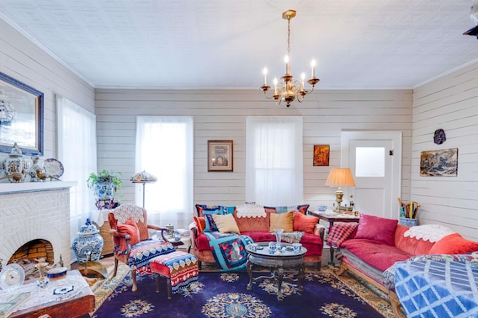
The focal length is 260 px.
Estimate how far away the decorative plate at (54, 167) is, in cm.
338.5
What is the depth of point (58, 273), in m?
1.849
